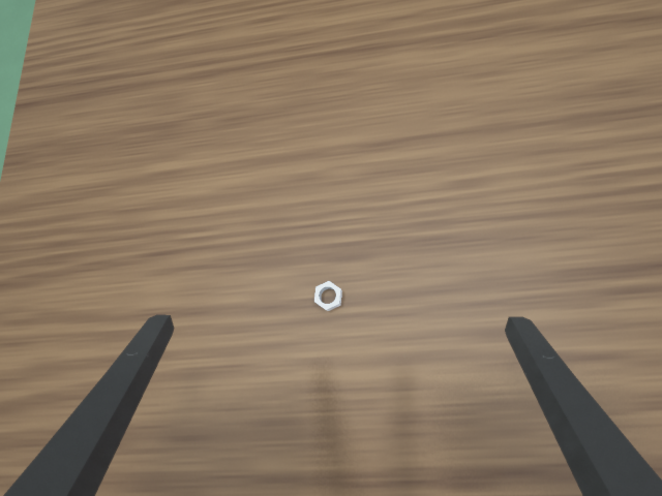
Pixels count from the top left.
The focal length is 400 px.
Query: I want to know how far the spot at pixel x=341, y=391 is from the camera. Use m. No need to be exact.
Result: 0.19
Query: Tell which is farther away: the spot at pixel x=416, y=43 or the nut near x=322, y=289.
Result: spot at pixel x=416, y=43
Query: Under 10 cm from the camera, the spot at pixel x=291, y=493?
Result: nope
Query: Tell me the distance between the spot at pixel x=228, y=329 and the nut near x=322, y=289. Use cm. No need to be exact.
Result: 5
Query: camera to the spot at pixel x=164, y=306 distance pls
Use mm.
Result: 218
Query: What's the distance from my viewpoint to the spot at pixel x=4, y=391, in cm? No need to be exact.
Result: 22
